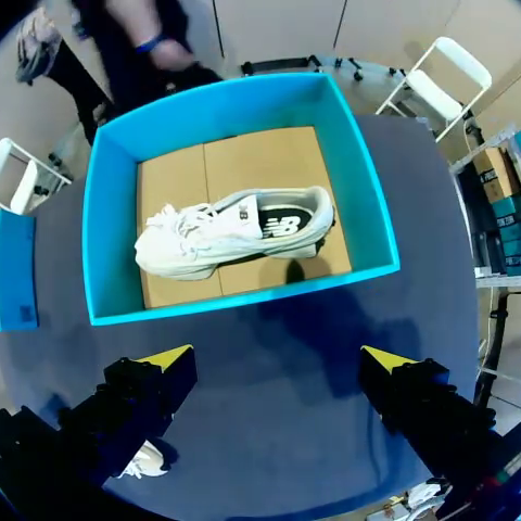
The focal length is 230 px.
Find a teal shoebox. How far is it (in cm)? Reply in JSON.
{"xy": [268, 102], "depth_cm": 29.6}
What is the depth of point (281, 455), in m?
0.331
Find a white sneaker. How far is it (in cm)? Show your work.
Pixel: (183, 244)
Endpoints: (227, 198), (239, 259)
Size in the image = sqrt((239 - 227)^2 + (259 - 198)^2) = 62 px
Actual size: about 7.5 cm
Depth = focal length * actual size / size in the image = 230 * 7.5 / 62 = 27.8 cm
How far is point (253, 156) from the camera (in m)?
0.368
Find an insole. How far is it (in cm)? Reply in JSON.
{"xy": [280, 221], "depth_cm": 31.8}
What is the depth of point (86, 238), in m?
0.216
